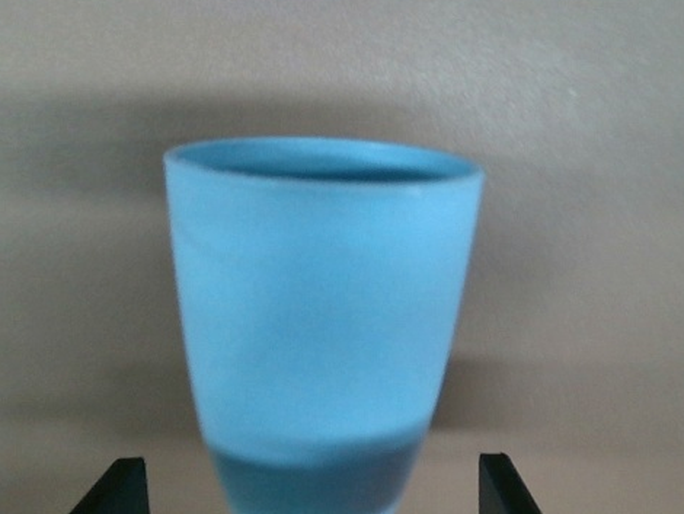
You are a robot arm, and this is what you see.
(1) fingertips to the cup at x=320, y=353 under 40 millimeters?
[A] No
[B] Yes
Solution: A
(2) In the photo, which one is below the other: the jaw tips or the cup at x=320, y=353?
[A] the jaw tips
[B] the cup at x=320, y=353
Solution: A
